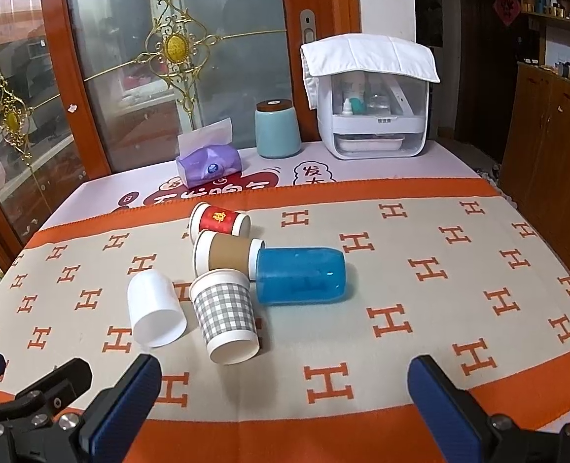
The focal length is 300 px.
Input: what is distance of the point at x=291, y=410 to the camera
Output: Around 25.1 cm
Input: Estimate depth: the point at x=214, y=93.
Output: Around 77.0 cm
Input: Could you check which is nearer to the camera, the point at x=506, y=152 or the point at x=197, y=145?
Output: The point at x=197, y=145
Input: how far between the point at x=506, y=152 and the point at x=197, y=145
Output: Around 218.7 cm
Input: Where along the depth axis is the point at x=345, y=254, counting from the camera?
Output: Around 42.7 cm
